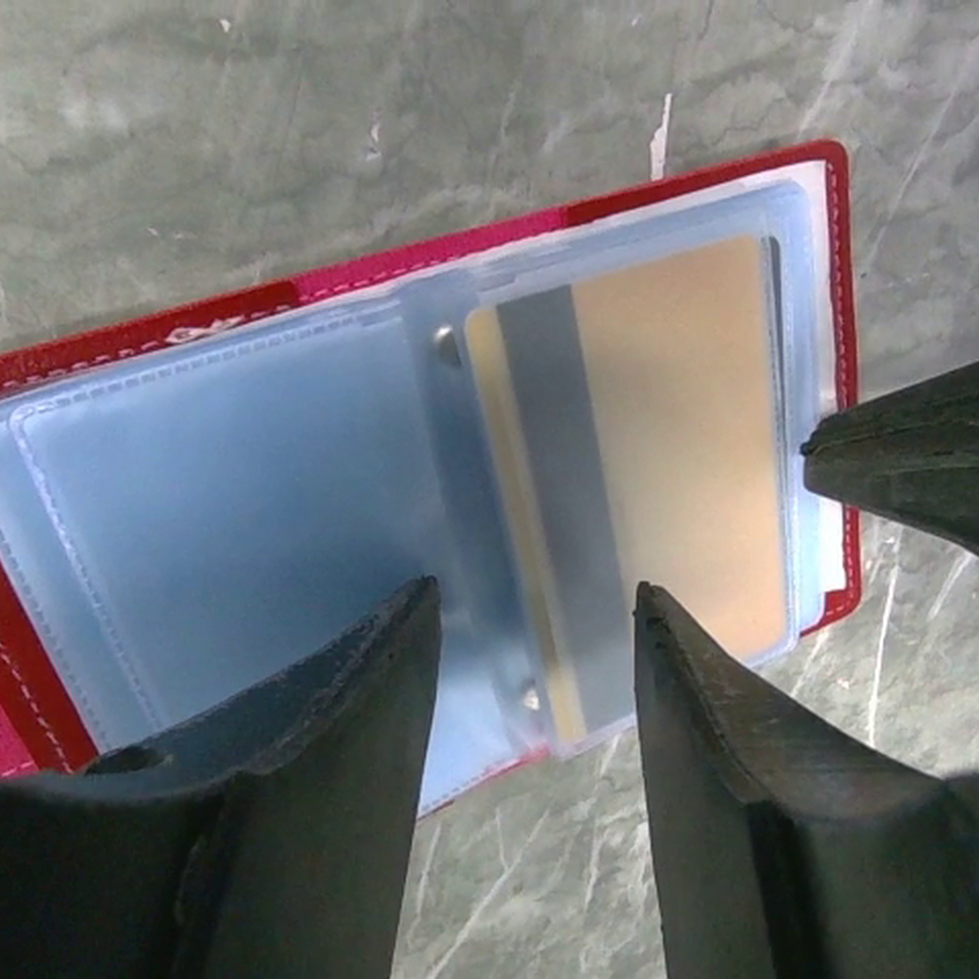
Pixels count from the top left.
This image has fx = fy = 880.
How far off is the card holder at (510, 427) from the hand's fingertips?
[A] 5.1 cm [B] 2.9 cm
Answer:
[B]
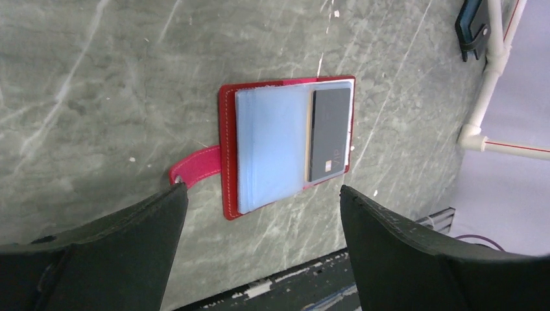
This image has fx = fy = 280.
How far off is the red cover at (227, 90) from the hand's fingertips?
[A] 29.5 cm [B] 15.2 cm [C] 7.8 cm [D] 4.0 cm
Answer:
[C]
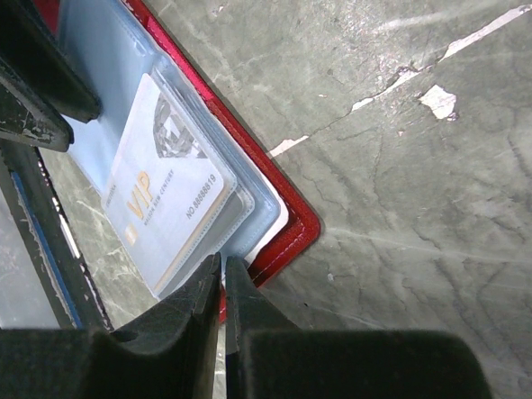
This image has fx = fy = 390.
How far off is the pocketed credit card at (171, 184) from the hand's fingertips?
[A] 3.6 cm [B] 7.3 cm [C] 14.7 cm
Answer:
[A]
